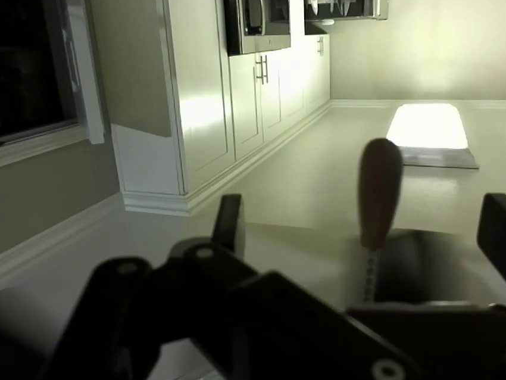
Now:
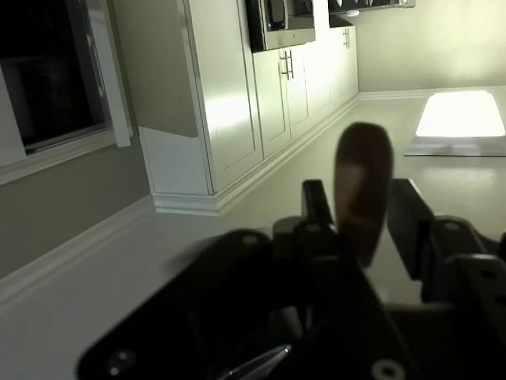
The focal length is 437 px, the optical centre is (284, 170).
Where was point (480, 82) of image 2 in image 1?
[445, 95]
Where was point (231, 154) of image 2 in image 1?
[204, 155]
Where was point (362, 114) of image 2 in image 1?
[333, 121]
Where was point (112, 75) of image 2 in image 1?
[89, 71]
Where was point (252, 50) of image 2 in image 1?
[229, 53]
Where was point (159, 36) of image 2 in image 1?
[137, 34]
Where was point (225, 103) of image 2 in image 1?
[200, 104]
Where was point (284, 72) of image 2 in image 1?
[259, 76]
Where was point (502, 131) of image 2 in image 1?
[465, 144]
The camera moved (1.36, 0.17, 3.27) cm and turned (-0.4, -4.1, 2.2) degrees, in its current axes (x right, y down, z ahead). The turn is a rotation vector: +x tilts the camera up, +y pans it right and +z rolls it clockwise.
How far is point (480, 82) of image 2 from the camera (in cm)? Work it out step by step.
Match in image 1: (445, 95)
Lens distortion: small
With the camera's turn undone = (445, 95) rotated by (0.4, 4.1, -2.2) degrees = (479, 83)
Disparity in x = 479 − 480 = -1 px, too small to triangulate
Depth ≈ 397.5 cm
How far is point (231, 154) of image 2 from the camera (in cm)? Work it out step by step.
Match in image 1: (204, 155)
Lens distortion: small
With the camera's turn undone = (204, 155) rotated by (0.4, 4.1, -2.2) degrees = (235, 155)
Disparity in x = 235 − 231 = 4 px, too small to triangulate
Depth ≈ 182.8 cm
